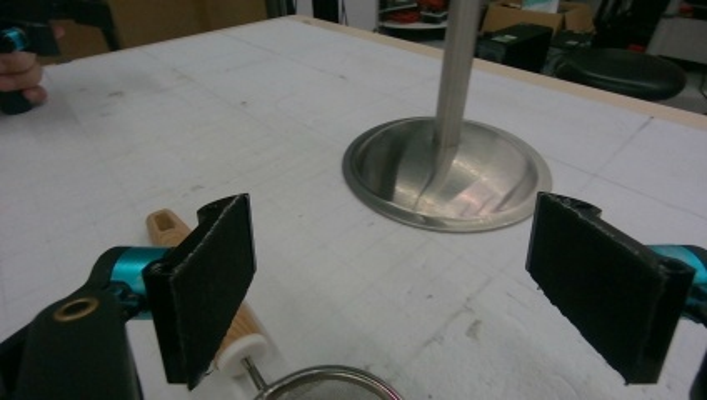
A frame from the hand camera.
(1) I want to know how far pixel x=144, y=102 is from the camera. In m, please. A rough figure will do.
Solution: Approximately 0.38 m.
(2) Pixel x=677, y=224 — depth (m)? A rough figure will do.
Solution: Approximately 0.21 m.
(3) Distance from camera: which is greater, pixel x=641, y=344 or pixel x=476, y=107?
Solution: Pixel x=476, y=107.
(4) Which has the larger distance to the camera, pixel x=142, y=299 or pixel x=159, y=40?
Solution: Pixel x=159, y=40.
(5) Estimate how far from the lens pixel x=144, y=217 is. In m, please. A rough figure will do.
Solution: Approximately 0.23 m.
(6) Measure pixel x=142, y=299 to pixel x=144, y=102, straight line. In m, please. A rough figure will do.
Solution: Approximately 0.38 m.
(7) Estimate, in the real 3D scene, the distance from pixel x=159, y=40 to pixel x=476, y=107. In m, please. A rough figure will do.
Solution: Approximately 1.86 m.
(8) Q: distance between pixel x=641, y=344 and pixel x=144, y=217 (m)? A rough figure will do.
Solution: Approximately 0.25 m.
